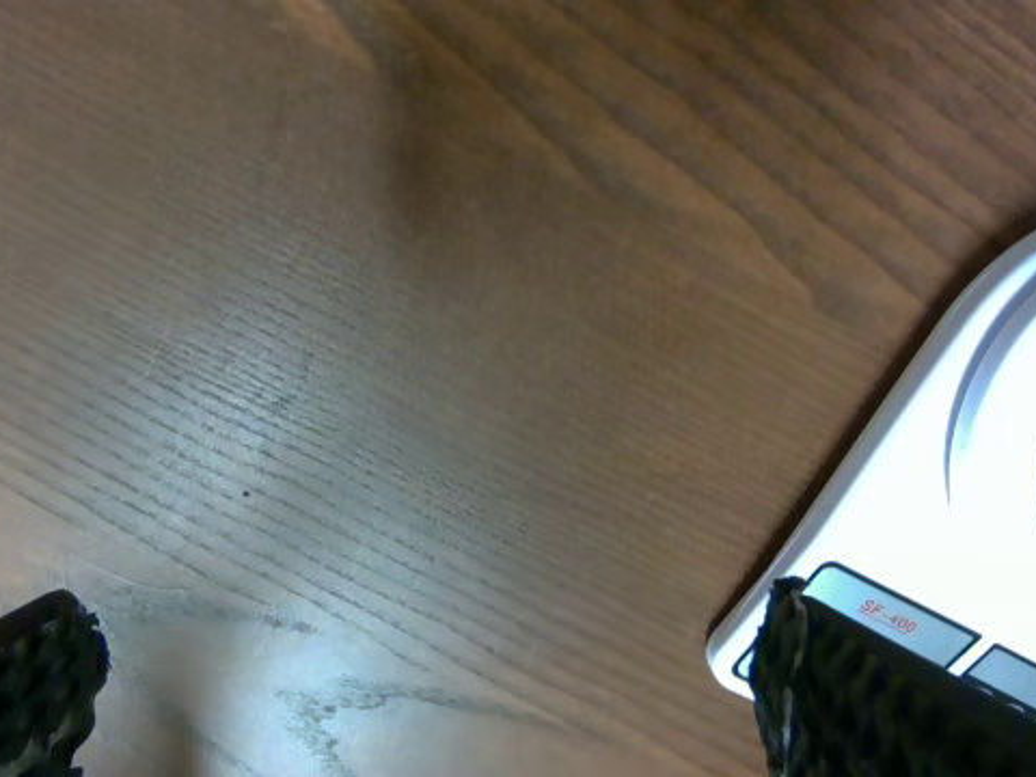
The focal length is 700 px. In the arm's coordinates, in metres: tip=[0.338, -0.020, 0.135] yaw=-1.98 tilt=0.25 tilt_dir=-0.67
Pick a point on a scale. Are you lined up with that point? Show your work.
Scale: at (922, 549)
Where the gripper would land: (399, 398)
Gap right in the picture ~ 0.172 m
Gap up in the picture ~ -0.047 m
Picture right, in the arm's axes = (cos(yaw), sin(yaw)) = (cos(-1.98), sin(-1.98)) = (-0.398, -0.917)
Picture up, in the arm's axes = (-sin(yaw), cos(yaw)) = (0.917, -0.398)
Move = gap right * picture right + gap up * picture up = 0.172 * (-0.398, -0.917) + (-0.047) * (0.917, -0.398) = (-0.112, -0.139) m
New position = tip + move = (0.338, -0.020) + (-0.112, -0.139) = (0.226, -0.159) m
Distance to move = sqrt((-0.112)**2 + (-0.139)**2) = 0.179 m
Lined up (within 0.02 m)? 0.179 >= 0.02, so no
